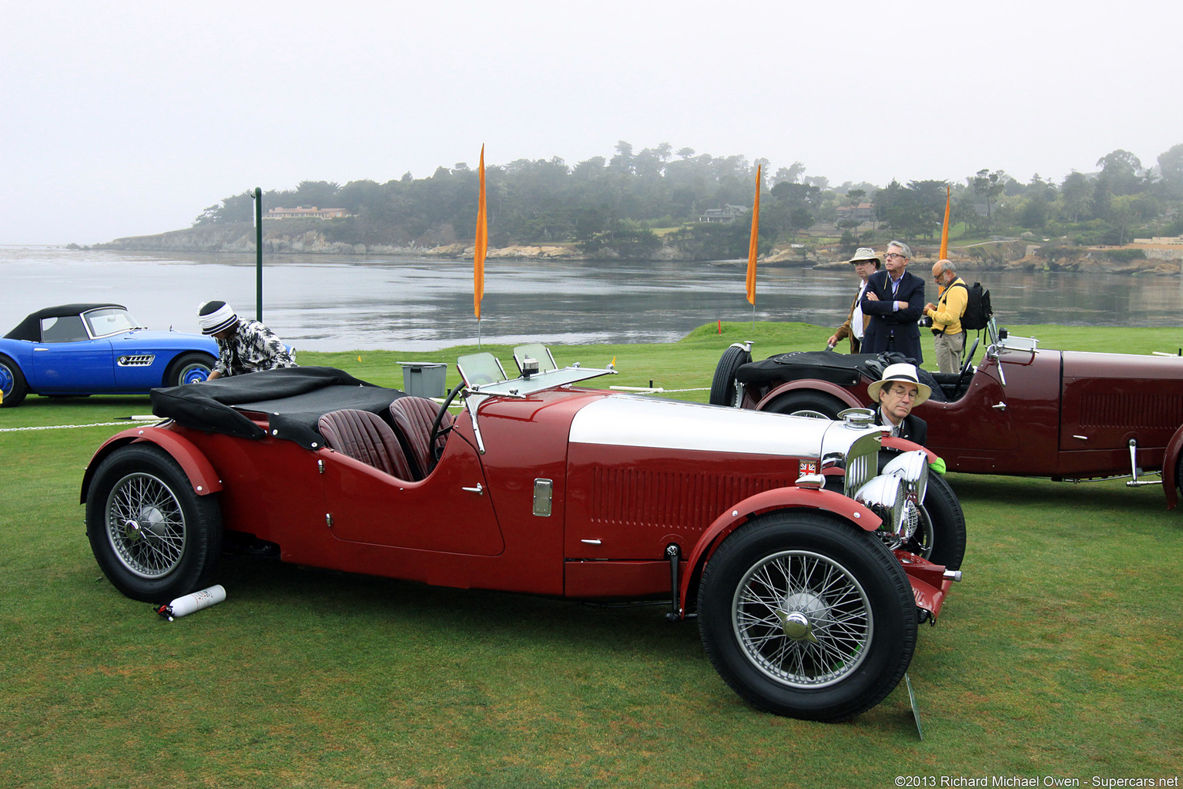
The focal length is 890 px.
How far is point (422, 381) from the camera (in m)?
7.15
